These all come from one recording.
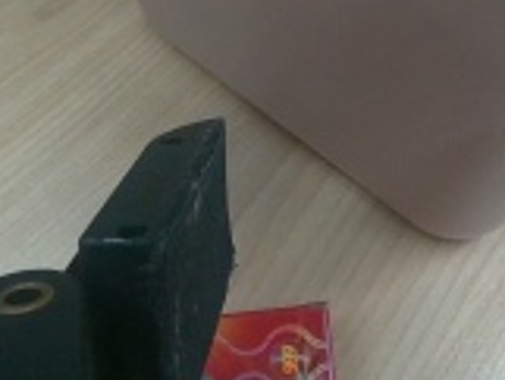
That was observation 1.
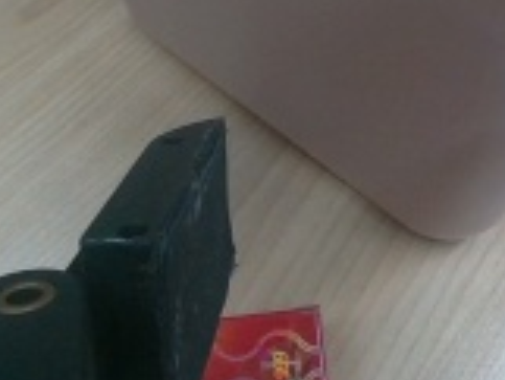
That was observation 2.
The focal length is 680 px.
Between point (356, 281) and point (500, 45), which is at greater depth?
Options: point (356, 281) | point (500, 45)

point (356, 281)

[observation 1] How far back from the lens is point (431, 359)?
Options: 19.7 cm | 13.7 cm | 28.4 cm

19.7 cm

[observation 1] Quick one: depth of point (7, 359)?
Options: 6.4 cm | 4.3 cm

6.4 cm

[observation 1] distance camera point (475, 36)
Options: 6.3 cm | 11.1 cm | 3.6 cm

11.1 cm

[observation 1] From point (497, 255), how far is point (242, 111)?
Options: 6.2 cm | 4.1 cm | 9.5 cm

9.5 cm

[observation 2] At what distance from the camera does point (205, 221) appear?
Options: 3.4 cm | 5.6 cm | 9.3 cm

9.3 cm

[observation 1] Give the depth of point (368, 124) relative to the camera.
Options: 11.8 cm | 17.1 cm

17.1 cm

